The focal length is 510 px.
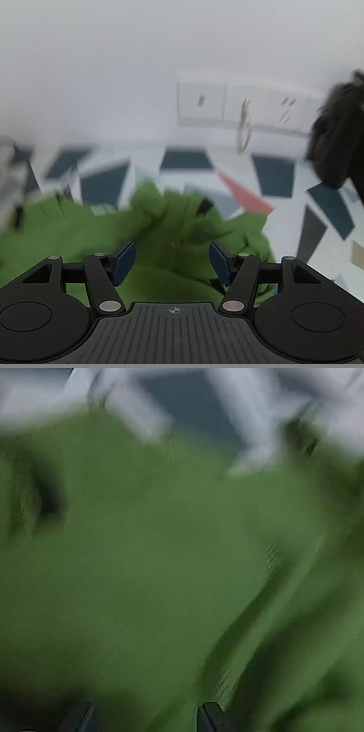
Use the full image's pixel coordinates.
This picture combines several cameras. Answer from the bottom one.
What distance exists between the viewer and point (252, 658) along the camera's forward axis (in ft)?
0.761

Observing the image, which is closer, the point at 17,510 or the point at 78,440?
the point at 17,510

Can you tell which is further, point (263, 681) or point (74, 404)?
point (74, 404)

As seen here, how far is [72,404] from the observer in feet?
1.036

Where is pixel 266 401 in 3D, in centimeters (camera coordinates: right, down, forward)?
(7.5, -13.1, 43.4)

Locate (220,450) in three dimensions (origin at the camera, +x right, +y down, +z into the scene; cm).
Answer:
(2.7, -7.0, 35.5)

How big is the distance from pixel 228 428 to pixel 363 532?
125mm

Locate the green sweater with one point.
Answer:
(145,577)

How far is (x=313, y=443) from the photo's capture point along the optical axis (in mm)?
393

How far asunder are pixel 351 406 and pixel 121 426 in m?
0.333

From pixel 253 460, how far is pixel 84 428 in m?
0.139

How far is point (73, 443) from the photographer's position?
0.852 ft

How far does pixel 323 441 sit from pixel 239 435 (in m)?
0.073

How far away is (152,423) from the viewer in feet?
1.110

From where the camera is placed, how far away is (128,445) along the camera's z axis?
0.936 feet

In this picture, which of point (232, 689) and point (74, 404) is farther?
point (74, 404)

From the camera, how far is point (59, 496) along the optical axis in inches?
9.22

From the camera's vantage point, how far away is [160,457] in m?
0.293
